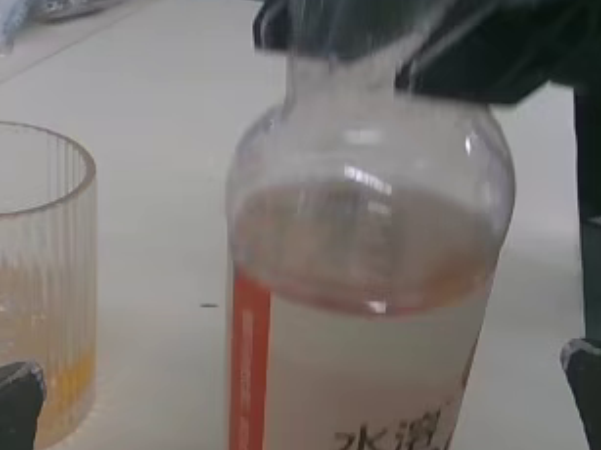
Input: Which one is closer up, the spot at (341, 32) or the spot at (445, 376)?
Output: spot at (341, 32)
Input: Which object lies further away from the lens, the spot at (257, 186) or the spot at (77, 251)?
Output: spot at (77, 251)
Input: how far away is the spot at (20, 224) from the camera in this shot
(Unit: cm) Round it. Number only.
Output: 21
Input: Range to the spot at (12, 8)? (Unit: cm) Round it. Number only.
Output: 57
Input: Where along the depth axis is the spot at (414, 302), counting from the camera? (Unit: cm) Round it. Number only.
Output: 17
Input: Distance of the spot at (12, 8) relative to the spot at (20, 224)? (Unit: cm) Round it. Number only.
Output: 42
Input: How far is the spot at (414, 302) from the spot at (77, 251)? (Unit: cm) Round it. Number only.
Output: 12
